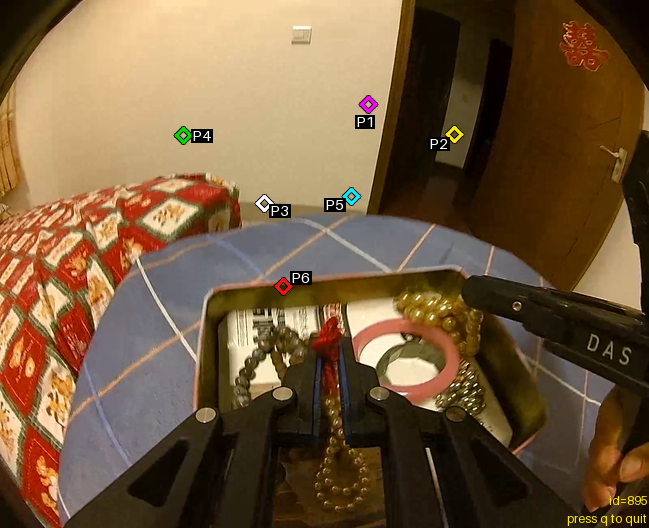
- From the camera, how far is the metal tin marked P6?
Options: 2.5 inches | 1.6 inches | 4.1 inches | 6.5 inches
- 6.5 inches
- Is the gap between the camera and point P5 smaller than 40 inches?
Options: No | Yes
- No
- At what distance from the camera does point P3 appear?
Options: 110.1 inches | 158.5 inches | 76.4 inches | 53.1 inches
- 53.1 inches
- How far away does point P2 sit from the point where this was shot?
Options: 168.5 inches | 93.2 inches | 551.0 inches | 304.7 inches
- 93.2 inches
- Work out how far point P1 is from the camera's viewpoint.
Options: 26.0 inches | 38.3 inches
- 38.3 inches
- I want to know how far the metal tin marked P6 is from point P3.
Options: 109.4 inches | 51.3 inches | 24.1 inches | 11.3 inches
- 51.3 inches
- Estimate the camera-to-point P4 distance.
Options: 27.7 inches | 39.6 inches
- 39.6 inches
